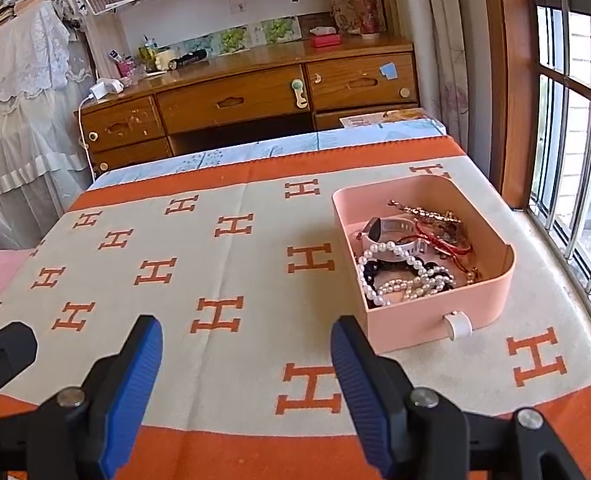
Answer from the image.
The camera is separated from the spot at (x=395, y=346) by 275mm.
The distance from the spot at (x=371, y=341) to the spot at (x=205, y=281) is 190mm.
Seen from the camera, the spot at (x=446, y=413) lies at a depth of 75mm.
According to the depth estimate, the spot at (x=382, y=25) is 1152mm from the camera.
